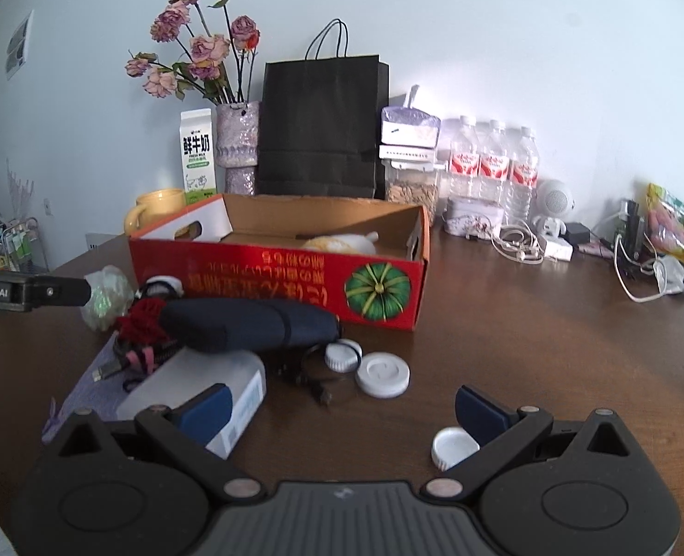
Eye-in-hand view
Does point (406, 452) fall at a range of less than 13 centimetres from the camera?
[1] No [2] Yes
1
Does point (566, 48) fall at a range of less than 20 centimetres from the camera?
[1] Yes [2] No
2
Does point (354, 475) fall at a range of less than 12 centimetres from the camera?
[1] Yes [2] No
2
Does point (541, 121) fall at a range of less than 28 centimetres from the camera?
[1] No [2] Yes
1
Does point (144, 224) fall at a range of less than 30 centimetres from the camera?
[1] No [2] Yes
1
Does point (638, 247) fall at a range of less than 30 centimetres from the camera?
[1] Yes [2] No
2
